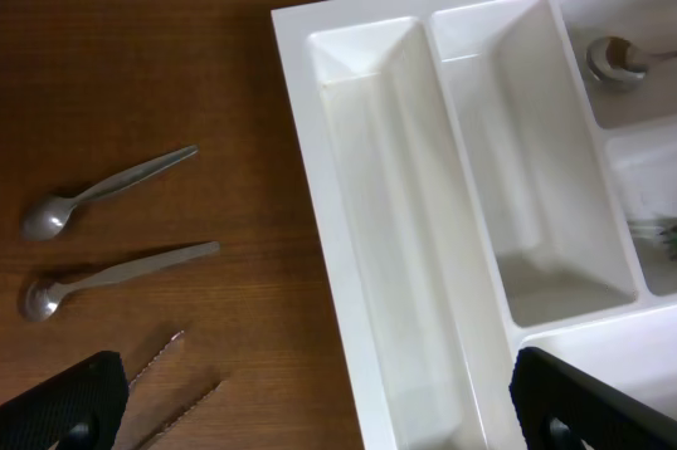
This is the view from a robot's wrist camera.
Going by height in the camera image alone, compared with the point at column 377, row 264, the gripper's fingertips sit lower.
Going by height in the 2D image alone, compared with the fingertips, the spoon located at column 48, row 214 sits higher.
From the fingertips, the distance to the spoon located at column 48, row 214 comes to 25.4 cm.
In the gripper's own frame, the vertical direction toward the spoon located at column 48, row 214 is down.
